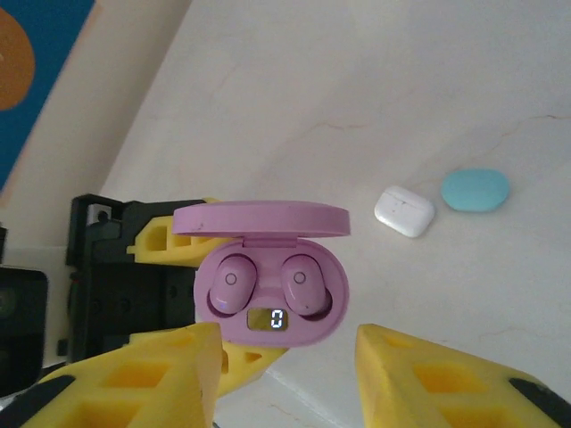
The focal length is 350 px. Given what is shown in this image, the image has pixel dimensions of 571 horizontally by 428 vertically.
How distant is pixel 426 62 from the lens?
42.5 centimetres

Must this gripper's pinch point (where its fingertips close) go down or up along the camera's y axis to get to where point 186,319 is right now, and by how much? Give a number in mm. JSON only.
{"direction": "down", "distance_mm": 21}

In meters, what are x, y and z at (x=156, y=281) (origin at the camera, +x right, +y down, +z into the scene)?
(-0.065, 0.035, 0.180)

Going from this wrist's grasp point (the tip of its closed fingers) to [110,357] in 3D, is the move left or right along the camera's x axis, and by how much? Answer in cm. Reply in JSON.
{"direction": "left", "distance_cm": 3.7}

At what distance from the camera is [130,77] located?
0.72 metres

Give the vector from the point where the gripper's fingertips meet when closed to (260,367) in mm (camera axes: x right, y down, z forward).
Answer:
(-10, 26, 40)

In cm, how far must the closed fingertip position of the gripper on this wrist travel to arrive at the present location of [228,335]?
4.5

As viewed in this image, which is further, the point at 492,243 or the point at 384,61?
the point at 384,61

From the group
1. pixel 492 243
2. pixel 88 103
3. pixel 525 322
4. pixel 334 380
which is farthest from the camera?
pixel 88 103

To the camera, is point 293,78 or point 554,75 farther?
point 293,78

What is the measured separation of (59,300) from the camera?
161 mm

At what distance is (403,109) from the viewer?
423 mm

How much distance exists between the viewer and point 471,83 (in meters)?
0.39

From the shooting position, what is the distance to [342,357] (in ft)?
1.26

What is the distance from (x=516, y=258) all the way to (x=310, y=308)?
297mm

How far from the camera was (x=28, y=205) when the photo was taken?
0.65 meters

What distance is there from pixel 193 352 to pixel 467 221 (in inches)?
13.93

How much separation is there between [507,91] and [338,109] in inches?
7.58

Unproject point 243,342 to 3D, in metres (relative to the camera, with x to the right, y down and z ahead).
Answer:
(-0.015, 0.049, 0.130)

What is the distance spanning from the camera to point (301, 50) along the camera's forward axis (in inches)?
20.80

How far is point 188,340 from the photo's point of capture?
0.08 meters

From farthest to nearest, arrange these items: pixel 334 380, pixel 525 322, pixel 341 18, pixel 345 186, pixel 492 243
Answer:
pixel 341 18, pixel 345 186, pixel 334 380, pixel 492 243, pixel 525 322

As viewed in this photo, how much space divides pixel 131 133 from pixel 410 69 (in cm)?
52.4

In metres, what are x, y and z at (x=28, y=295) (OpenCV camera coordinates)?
(-0.110, 0.036, 0.149)

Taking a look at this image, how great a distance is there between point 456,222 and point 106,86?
0.67m

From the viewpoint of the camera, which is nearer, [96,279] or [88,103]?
[96,279]

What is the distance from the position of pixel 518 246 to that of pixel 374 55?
29.4cm
